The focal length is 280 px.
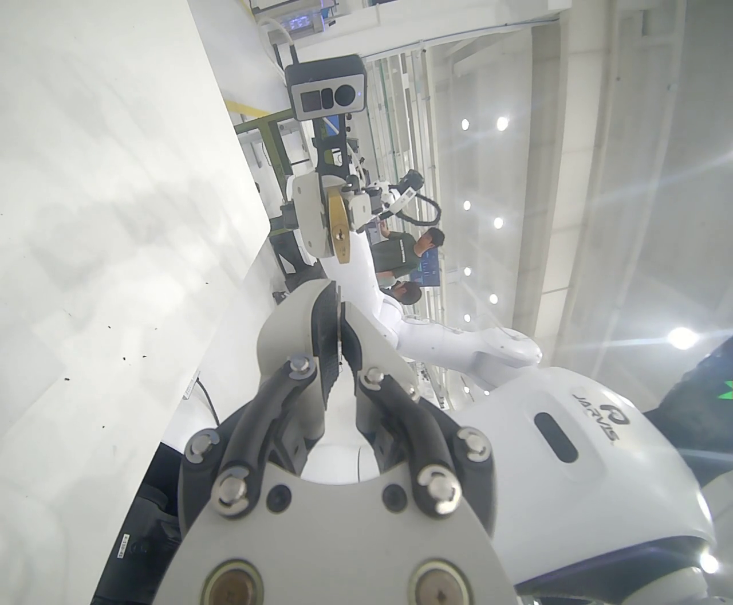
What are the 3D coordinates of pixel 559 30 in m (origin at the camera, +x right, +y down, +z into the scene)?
(2.384, -3.071, 2.699)

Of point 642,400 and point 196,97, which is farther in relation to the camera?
point 642,400

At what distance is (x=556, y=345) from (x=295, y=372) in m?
5.557

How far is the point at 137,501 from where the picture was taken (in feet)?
1.737

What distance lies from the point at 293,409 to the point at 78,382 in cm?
19.7

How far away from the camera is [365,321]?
0.393ft

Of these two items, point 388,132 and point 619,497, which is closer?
point 619,497

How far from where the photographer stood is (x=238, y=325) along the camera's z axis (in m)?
1.775

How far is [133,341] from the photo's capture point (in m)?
0.235

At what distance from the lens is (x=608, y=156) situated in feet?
9.164

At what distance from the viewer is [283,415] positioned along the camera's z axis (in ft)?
0.268

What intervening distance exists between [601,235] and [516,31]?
9.125 feet

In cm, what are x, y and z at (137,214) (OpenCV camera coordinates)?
(-21.3, -9.2, 26.8)

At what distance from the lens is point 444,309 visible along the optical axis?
18.753 feet

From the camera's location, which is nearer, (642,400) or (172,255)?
(172,255)

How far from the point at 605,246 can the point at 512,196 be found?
1459 mm

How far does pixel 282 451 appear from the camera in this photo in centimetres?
8.0
